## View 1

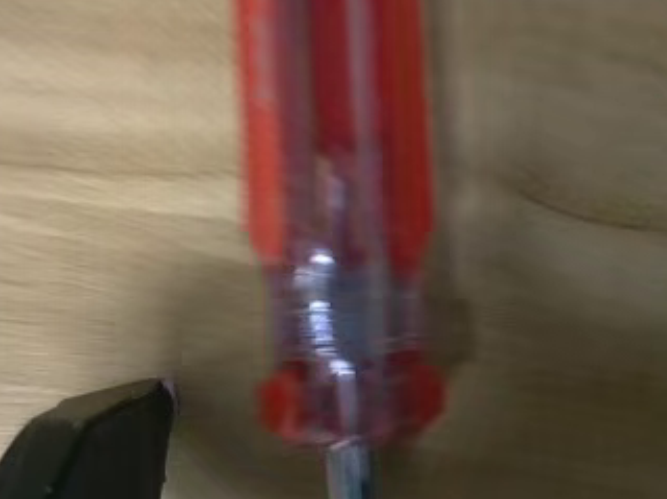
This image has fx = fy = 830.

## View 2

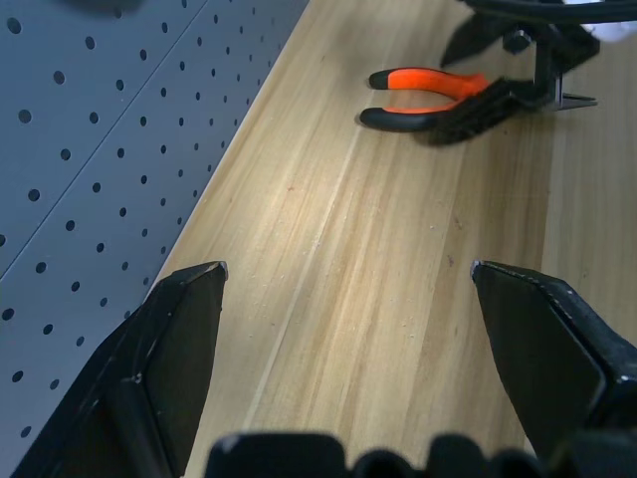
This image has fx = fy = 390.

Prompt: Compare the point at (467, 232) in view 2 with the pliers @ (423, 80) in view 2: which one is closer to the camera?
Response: The point at (467, 232) in view 2.

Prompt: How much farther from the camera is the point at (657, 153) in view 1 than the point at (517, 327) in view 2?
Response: 0.030 m.

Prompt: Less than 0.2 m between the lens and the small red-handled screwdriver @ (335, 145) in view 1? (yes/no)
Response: Yes.

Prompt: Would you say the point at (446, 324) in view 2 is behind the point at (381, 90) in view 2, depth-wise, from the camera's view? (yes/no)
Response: No.

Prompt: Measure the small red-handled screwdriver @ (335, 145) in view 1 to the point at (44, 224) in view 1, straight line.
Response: Approximately 0.041 m.

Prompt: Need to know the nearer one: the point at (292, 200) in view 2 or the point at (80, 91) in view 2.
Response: The point at (80, 91) in view 2.

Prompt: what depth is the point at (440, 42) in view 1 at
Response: Approximately 0.115 m.

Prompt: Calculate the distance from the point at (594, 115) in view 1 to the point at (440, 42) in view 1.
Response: Approximately 0.024 m.

